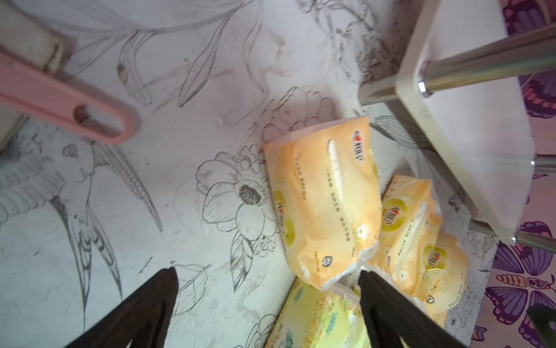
**Question:** How much left-right adjustment before the fingers are lined up with the pink brush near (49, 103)? No need to be exact. Write numbers in words.
**Answer:** twelve centimetres to the left

**Question:** gripper pushed 10 centimetres where it points... still short of the pink brush? (yes/no)
**Answer:** no

**Question:** vertical offset, wrist-cam image, gripper line to the pink brush
No need to be exact. Write numbers in words.
**Answer:** seven centimetres up

